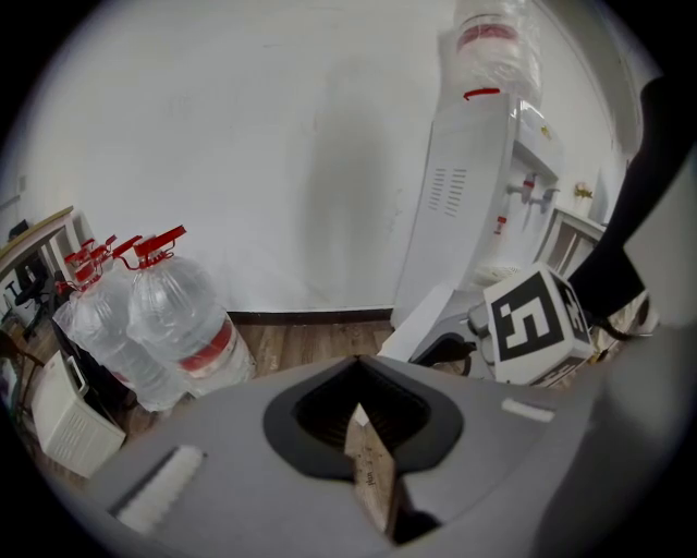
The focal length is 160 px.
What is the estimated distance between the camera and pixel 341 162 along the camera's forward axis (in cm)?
39.8

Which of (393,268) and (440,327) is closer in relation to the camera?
(440,327)

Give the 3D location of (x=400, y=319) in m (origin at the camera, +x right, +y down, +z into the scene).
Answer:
(0.202, 0.178, 0.646)

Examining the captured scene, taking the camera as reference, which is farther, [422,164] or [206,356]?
[422,164]

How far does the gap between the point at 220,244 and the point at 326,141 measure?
0.465m

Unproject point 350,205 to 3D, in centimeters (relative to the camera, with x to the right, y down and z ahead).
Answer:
(-0.3, -21.4, 46.6)

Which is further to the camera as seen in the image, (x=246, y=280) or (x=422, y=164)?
(x=246, y=280)

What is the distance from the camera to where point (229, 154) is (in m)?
0.328

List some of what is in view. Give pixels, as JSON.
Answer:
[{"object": "water dispenser", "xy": [479, 185]}, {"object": "upturned bottle", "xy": [496, 49]}]

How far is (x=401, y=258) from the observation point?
23.08 inches

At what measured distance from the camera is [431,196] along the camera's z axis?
413 millimetres

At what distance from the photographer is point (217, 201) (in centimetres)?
39.0

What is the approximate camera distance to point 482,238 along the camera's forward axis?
0.274 m

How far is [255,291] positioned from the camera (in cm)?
57.8

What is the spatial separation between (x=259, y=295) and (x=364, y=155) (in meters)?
0.604

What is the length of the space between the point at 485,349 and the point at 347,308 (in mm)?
585

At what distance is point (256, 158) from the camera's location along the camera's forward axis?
354 mm

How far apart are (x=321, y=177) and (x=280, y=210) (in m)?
0.156
